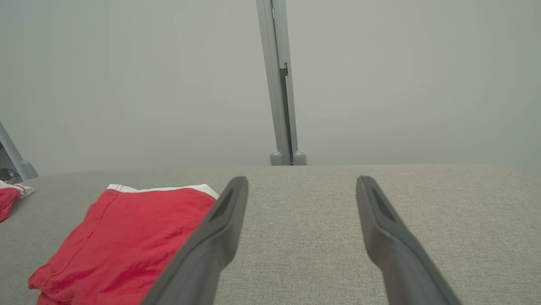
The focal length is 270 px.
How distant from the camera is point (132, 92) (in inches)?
33.59

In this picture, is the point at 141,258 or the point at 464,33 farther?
the point at 464,33

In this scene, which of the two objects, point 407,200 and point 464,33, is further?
point 464,33

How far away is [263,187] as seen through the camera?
440 mm

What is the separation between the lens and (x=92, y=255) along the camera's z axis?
296 millimetres

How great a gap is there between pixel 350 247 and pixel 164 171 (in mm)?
410

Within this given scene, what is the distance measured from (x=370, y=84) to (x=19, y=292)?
750 millimetres

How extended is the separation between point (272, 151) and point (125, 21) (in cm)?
53.6

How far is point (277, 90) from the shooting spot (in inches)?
30.11

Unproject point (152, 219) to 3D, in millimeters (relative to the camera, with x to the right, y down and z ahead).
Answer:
(-135, 76, 319)

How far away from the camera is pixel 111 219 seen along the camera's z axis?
0.33 m

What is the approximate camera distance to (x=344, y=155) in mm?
807

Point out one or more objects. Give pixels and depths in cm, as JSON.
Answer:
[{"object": "folded garment", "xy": [129, 246], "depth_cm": 29.6}]

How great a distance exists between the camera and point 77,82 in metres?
0.88

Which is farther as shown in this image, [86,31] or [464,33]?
[86,31]

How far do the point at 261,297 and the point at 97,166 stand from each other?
97.5 centimetres

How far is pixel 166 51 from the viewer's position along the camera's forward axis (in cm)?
77.4

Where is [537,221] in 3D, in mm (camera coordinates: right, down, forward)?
(330, 86, 292)
